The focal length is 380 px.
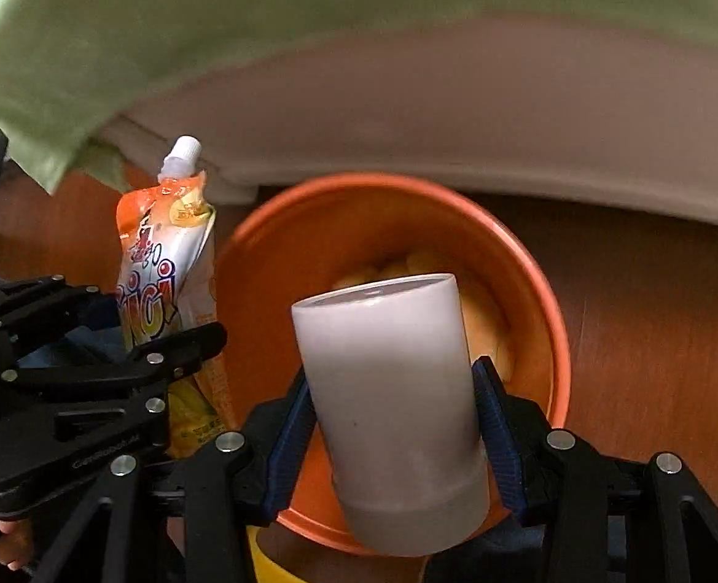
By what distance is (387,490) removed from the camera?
8.3 centimetres

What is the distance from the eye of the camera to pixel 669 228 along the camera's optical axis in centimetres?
35.9

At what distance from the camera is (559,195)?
34.5cm

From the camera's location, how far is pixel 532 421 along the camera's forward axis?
0.081m

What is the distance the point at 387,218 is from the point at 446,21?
0.495 feet

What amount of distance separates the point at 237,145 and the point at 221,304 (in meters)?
0.205

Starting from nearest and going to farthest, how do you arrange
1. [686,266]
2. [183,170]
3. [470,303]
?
1. [183,170]
2. [470,303]
3. [686,266]

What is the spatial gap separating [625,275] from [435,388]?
0.426 meters

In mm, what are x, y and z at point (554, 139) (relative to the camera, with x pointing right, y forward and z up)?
(151, 250, 119)

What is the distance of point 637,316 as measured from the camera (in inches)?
14.62

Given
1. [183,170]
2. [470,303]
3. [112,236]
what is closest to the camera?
[183,170]

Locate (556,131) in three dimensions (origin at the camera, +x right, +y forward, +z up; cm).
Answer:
(14.6, 23.5, 12.0)

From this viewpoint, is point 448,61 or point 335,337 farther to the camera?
point 448,61

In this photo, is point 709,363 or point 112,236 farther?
point 112,236

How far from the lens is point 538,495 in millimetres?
60

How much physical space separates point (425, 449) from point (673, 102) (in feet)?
0.790

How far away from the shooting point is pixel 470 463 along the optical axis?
0.089 metres

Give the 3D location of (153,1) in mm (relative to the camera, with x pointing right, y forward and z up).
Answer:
(-110, 128, 144)

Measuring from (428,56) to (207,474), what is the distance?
21.7cm

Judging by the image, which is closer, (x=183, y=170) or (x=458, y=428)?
(x=458, y=428)

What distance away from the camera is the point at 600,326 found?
388mm

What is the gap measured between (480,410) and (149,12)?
23.5 centimetres

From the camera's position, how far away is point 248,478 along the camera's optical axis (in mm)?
70
